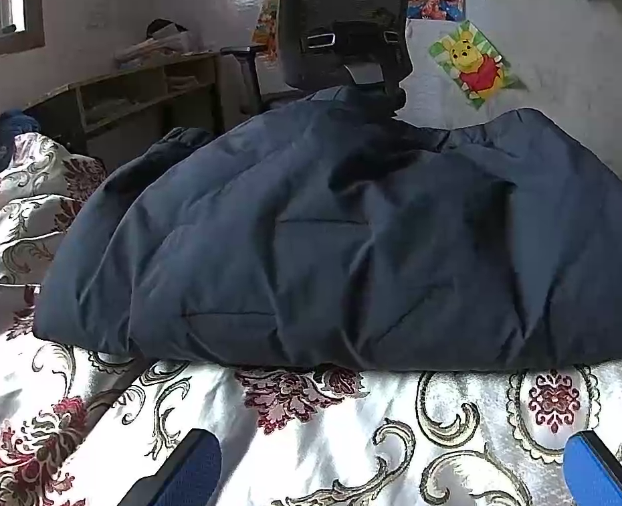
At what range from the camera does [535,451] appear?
7.70 inches

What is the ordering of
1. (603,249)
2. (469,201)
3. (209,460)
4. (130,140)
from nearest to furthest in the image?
(209,460) → (603,249) → (469,201) → (130,140)

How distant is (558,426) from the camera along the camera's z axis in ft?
0.656

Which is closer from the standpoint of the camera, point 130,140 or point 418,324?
point 418,324

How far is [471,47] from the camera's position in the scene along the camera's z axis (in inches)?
64.93

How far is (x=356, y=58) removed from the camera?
3.579 feet

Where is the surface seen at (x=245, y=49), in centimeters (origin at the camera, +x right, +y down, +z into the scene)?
(-20.8, -58.3, 106.8)

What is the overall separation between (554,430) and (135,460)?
0.291 m

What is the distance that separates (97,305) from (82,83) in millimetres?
962

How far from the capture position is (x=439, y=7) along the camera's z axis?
159.8cm

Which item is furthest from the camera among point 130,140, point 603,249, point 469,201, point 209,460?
point 130,140

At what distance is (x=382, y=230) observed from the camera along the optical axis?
250mm

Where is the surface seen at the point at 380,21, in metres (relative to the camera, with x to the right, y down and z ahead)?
(0.174, -0.716, 1.102)

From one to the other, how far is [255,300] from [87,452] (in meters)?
0.197

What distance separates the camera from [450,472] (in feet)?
0.684

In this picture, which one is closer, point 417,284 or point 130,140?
point 417,284

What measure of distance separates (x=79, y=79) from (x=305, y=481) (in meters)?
1.766

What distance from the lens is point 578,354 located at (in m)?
0.206

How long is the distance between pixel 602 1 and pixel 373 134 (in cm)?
200.5

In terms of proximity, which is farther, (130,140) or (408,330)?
(130,140)

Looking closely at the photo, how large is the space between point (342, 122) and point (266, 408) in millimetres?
232

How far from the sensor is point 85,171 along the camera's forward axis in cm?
82.7

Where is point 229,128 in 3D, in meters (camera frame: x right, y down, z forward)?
(-0.447, -0.659, 2.076)
